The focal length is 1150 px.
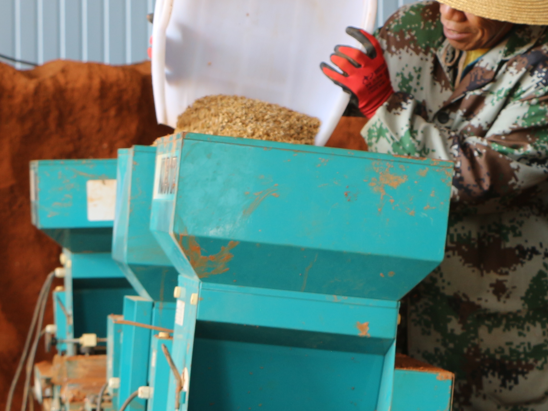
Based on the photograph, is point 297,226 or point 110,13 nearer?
point 297,226

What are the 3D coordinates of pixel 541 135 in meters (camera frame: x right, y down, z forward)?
(0.59, -0.15, 2.55)

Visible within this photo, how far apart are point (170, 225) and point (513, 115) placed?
95 centimetres

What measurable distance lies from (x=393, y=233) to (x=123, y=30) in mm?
5449

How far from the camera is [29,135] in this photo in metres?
6.64

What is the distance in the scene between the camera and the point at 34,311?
616 cm

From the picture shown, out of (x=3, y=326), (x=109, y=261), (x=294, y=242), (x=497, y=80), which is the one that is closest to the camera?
(x=294, y=242)

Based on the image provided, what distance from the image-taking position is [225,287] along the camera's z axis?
81.4 inches

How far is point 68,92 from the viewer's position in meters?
6.68

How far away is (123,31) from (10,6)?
2.30 feet

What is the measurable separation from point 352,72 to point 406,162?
0.55 metres

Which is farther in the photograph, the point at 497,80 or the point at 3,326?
the point at 3,326

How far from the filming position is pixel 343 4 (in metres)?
2.87

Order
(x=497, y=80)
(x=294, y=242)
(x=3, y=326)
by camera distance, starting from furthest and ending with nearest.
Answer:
1. (x=3, y=326)
2. (x=497, y=80)
3. (x=294, y=242)

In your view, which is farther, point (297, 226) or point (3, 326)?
point (3, 326)

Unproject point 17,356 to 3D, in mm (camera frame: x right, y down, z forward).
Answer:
(-1413, 829, 6296)

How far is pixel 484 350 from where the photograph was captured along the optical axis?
2.72 meters

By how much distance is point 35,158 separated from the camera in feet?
22.3

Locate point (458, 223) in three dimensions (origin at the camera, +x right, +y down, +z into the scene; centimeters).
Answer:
(44, 4, 273)

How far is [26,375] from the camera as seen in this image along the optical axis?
14.8 feet

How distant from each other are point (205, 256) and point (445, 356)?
944 millimetres

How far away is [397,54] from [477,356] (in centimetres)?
78

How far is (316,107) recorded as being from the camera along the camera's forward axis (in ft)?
9.65
